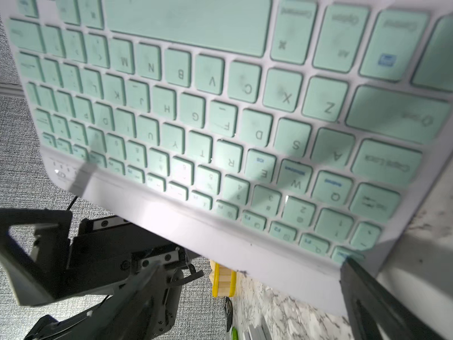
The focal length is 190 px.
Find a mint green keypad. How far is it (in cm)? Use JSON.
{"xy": [387, 163], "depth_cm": 7.3}
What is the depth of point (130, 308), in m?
0.070
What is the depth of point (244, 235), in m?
0.114
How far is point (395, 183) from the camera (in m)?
0.074
